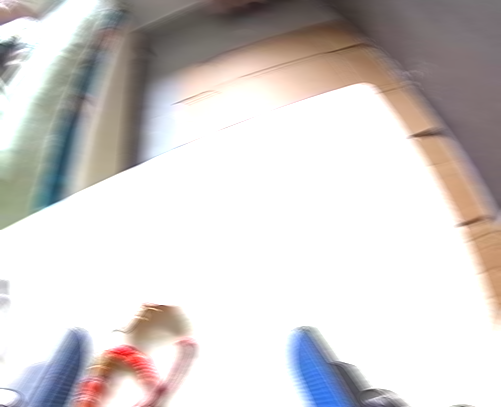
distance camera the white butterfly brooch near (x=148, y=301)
16.1 centimetres
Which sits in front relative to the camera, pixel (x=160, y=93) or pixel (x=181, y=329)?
pixel (x=181, y=329)
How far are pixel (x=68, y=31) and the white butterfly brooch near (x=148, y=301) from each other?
93.0 centimetres
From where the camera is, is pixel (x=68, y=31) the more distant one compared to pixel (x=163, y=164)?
yes
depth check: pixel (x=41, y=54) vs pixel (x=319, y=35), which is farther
pixel (x=319, y=35)
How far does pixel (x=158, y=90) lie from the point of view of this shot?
119.5 centimetres
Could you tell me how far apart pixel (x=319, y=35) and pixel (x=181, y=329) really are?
120.6 centimetres
